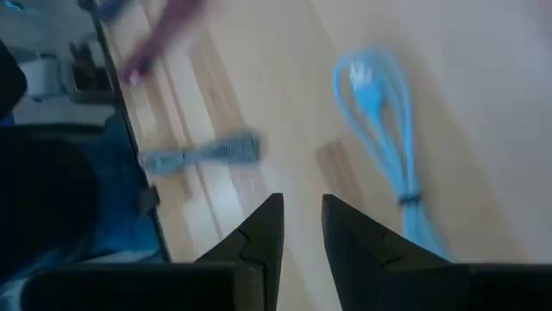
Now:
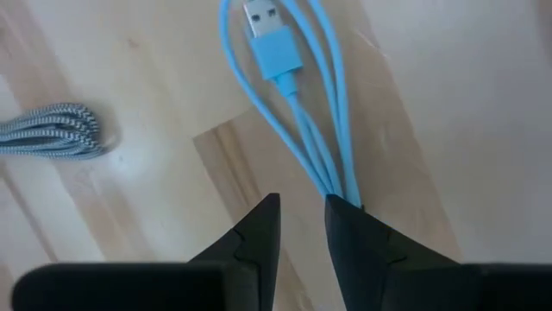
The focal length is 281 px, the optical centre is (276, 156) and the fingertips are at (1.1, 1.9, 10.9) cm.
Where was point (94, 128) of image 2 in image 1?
[254, 145]
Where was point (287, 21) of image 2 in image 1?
[376, 77]
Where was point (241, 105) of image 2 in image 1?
[345, 130]
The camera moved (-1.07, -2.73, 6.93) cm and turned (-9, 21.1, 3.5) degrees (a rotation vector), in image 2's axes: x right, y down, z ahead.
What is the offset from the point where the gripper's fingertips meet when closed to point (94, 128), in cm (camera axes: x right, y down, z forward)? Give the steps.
Match in image 1: (254, 145)
Lens distortion: too large to triangulate
Depth: about 14.2 cm
Right of the camera = (x - centre x) * depth / focal length = (94 - 276) * 14.2 / 281 = -9.2 cm
Down from the camera = (y - centre y) * depth / focal length = (128 - 156) * 14.2 / 281 = -1.4 cm
Offset = (right, down, depth) - fingertips = (-9.2, -1.4, 14.2) - (1.1, 1.9, 10.9) = (-10.3, -3.3, 3.3) cm
Between the fingers? no
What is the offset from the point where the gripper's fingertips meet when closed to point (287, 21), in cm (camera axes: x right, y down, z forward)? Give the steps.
Match in image 1: (376, 77)
Lens distortion: small
Without the rotation = (376, 77) rotated by (9, -21.1, -3.5) degrees = (265, 30)
Disparity in x = 265 - 287 = -22 px
Pixels from centre = 265 - 276 = -11 px
Depth = (focal length * move right - pixels from centre * move ahead) / disparity = (281 * (-1.07) - (-11) * 6.93) / (-22) = (-300.67 - (-76.23)) / (-22) = -224.44 / (-22) = 10.2 cm
Right of the camera = (x - centre x) * depth / focal length = (287 - 276) * 10.2 / 281 = 0.4 cm
Down from the camera = (y - centre y) * depth / focal length = (21 - 156) * 10.2 / 281 = -4.9 cm
Offset = (right, down, depth) - fingertips = (0.4, -4.9, 10.2) - (1.1, 1.9, 10.9) = (-0.7, -6.8, -0.7) cm
Between the fingers? no
